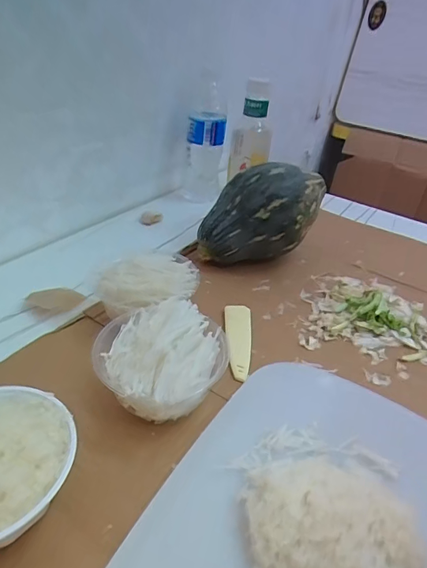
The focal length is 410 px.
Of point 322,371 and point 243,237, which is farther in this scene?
point 243,237

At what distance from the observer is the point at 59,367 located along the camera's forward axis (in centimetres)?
39.3

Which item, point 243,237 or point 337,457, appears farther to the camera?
point 243,237

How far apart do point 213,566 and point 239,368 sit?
173mm

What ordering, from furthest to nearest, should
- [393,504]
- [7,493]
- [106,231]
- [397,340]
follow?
1. [106,231]
2. [397,340]
3. [393,504]
4. [7,493]

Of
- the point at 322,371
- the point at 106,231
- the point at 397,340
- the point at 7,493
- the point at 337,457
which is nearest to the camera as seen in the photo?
the point at 7,493

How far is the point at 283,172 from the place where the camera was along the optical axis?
0.52 m

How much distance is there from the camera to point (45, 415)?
11.63 inches

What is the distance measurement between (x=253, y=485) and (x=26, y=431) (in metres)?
0.17

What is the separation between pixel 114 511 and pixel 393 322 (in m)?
0.34

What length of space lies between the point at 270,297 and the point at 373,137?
0.94 m

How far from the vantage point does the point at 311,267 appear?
1.881 ft

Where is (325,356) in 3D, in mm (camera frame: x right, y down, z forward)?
(117, 77, 435)

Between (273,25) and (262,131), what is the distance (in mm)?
201

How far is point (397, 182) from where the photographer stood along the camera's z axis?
3.997 feet

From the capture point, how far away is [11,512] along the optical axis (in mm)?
245

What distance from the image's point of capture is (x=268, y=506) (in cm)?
27.6

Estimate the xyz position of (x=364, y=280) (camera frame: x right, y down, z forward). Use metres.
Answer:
(0.206, -0.005, 0.562)

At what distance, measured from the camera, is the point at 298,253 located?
603mm

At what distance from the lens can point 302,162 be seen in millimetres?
1240

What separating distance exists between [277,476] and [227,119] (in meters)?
0.57

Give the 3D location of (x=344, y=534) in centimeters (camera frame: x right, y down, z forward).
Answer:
(8.2, 15.7, 25.9)

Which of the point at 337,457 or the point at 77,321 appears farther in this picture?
the point at 77,321
